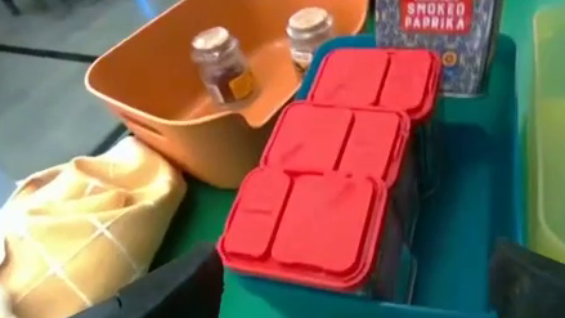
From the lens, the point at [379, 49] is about 23.4 cm away.
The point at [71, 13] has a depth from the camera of 335.9 cm.
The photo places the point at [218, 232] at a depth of 28.9 cm.
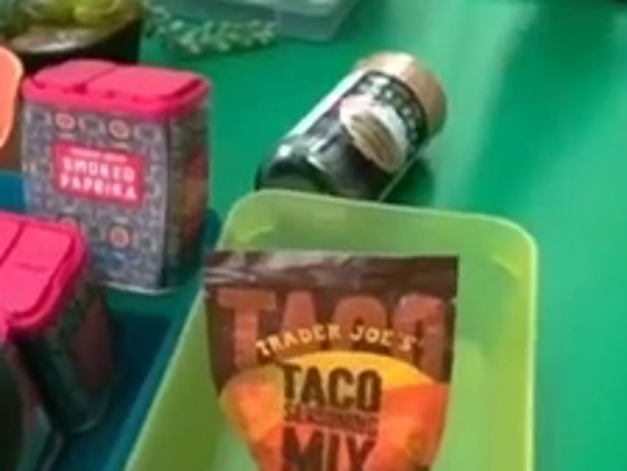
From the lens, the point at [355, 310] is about 28.0 cm away.
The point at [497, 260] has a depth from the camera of 38.1 cm.
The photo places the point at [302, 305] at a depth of 28.1 cm.
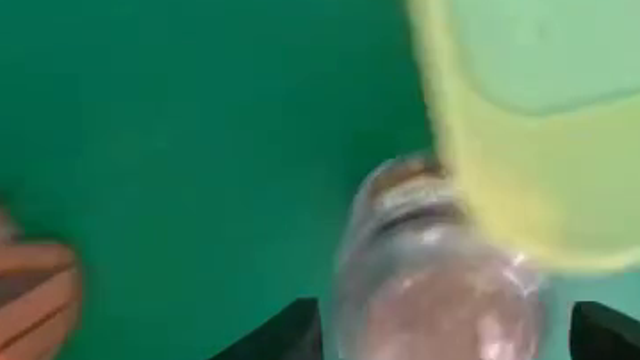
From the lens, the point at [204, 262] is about 16.1 cm away.
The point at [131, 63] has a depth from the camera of 14.9 cm.
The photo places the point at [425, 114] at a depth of 14.0 cm.
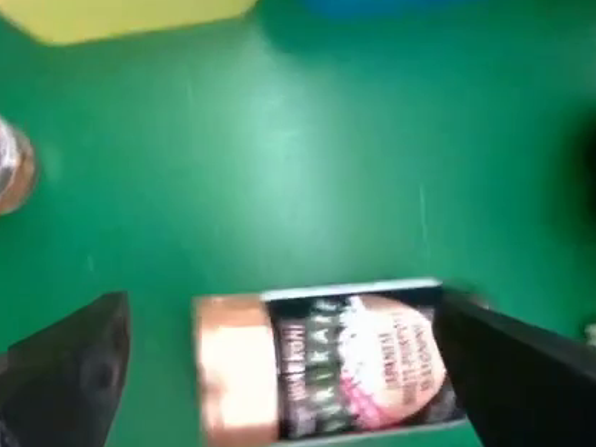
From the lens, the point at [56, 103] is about 20.2 cm away.
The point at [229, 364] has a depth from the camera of 15.3 cm.
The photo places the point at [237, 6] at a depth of 21.0 cm.
